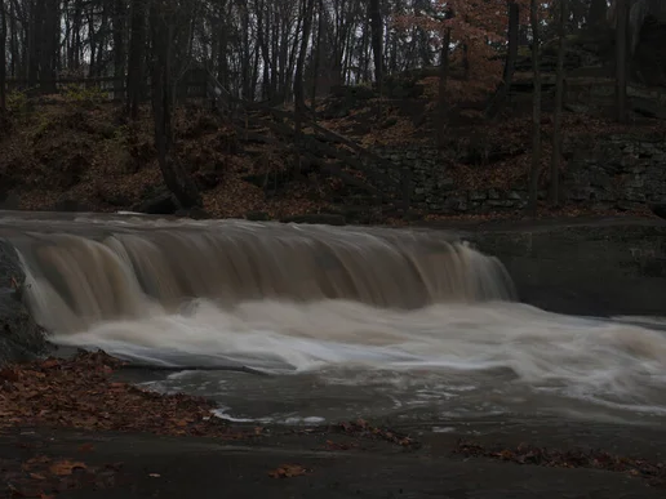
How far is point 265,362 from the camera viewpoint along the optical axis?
31.1 feet

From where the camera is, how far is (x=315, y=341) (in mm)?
11115

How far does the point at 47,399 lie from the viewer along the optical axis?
21.9 feet

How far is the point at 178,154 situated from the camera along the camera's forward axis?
83.9 ft

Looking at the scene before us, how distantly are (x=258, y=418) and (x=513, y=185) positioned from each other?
18.3 metres

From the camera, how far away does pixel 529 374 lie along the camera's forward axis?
9.42 m

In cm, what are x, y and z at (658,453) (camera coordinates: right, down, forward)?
(256, 160, 593)

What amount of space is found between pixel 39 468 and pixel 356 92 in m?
30.0

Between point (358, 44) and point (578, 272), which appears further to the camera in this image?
point (358, 44)

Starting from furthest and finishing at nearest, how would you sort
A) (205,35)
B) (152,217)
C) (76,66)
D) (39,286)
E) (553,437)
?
(76,66), (205,35), (152,217), (39,286), (553,437)

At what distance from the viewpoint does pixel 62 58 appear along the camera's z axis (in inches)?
2043

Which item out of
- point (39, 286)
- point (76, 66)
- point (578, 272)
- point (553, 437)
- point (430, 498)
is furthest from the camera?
point (76, 66)

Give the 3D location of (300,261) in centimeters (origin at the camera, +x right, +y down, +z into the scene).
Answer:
(-62, 22, 1449)

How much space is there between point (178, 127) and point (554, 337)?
18.0 m

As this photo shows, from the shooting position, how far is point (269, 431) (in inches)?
246

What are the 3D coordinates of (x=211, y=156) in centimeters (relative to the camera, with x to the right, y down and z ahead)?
(-404, -308, 2535)

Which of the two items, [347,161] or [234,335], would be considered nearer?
[234,335]

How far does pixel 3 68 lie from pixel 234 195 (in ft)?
36.7

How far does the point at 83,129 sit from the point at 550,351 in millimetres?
22325

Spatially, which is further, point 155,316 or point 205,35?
point 205,35

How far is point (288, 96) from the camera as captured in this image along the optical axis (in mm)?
41528

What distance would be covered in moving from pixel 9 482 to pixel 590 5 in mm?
36367

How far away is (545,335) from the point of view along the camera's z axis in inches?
489
